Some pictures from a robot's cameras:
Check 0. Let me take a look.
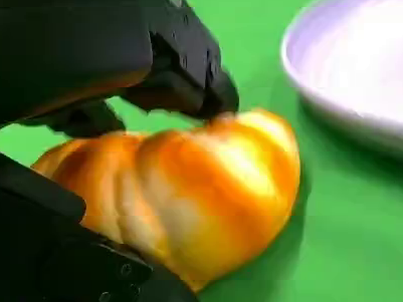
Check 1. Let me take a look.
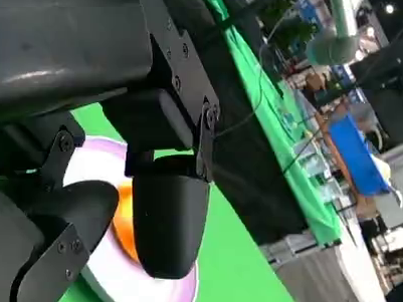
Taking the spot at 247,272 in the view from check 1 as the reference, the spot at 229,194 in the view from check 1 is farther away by 534 millimeters.
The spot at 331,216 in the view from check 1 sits 1179 millimeters from the camera.
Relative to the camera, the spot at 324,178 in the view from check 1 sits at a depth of 1203 millimeters.
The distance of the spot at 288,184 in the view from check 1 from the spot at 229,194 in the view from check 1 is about 166 millimeters.
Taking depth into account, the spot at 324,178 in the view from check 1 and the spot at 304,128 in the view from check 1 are 387 millimeters apart.
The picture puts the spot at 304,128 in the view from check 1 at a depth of 1551 millimeters.
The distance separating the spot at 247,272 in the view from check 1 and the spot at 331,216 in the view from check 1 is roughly 623 millimeters.
